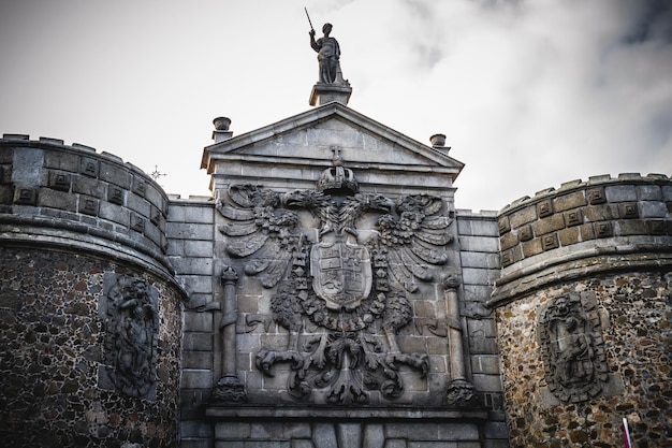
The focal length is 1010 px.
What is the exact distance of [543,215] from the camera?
16672mm

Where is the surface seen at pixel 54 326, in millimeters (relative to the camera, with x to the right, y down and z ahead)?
(-3729, 1349, 13305)

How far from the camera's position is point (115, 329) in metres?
13.9

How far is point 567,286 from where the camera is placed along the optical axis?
622 inches

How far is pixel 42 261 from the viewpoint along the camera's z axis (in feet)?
44.6

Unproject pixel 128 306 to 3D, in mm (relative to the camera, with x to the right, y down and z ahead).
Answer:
(-2900, 1154, 14039)

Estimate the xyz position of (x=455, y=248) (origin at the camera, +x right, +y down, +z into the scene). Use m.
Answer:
(2.04, 0.42, 17.16)

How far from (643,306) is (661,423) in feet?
5.91

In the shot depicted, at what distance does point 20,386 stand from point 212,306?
371 cm

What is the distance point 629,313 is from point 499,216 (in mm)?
3146

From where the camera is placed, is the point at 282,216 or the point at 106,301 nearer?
the point at 106,301

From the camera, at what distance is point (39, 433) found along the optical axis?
12.6m

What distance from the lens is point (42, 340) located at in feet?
43.1

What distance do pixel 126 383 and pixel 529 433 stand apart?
6.24 metres

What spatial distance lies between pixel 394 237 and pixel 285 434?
3841mm

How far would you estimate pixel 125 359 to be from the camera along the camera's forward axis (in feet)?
45.2

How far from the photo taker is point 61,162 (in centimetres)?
1441

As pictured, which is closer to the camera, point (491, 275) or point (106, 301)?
point (106, 301)

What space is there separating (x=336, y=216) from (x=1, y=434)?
6.56 m

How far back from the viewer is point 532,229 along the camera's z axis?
16781mm
